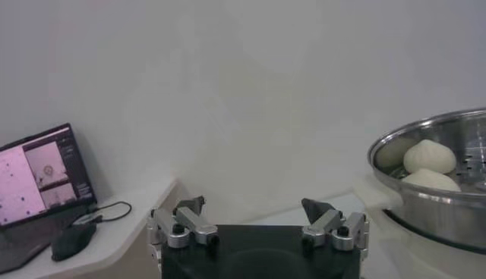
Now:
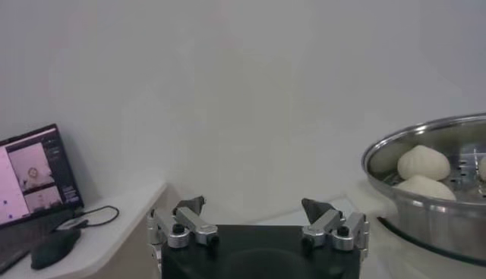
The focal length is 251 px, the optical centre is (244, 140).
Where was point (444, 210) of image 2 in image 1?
[449, 201]
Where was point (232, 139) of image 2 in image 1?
[240, 135]
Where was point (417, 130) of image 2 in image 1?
[423, 125]
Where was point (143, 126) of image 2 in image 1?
[152, 125]
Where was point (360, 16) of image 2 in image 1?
[365, 12]
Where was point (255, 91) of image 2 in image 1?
[262, 88]
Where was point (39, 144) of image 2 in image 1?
[54, 143]
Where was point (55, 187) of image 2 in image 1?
[69, 184]
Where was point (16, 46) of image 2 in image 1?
[31, 49]
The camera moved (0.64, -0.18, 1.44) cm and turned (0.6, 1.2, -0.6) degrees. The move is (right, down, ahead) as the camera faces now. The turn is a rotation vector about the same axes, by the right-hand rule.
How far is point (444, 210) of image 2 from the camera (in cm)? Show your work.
In image 1: (449, 201)
Lens distortion: small
Without the rotation = (449, 201) rotated by (-0.6, -1.2, 0.6) degrees = (440, 205)
Shift in y = 205 - 210 = -5 px, too small to triangulate
Estimated depth ≈ 26.6 cm
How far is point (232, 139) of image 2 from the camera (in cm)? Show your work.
In image 1: (240, 135)
Lens distortion: small
Without the rotation = (240, 135) rotated by (-0.6, -1.2, 0.6) degrees = (235, 138)
Shift in x = 235 - 232 = 3 px, too small to triangulate
Estimated depth ≈ 70.8 cm
